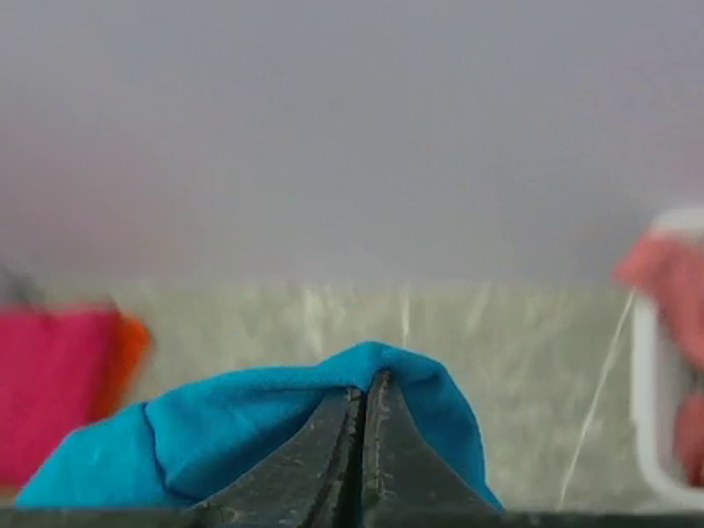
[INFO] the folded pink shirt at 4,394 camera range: 78 cm
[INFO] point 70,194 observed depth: 79 cm
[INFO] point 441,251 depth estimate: 72 cm
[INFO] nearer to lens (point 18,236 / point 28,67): Point 28,67
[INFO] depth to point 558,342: 68 cm
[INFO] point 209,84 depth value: 61 cm
